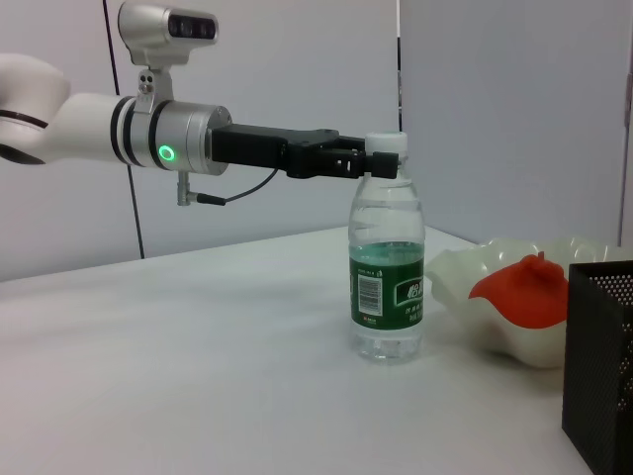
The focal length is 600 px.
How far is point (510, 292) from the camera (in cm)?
46.0
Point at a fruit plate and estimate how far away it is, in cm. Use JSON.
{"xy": [453, 272], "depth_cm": 56.3}
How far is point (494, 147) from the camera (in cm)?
73.5
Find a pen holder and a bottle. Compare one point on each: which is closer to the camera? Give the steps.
Pen holder: pixel (598, 350), depth ≈ 32.1 cm
Bottle: pixel (386, 217), depth ≈ 45.4 cm
Comparison: 32.1 < 45.4
Closer: pen holder
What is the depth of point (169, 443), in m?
0.393
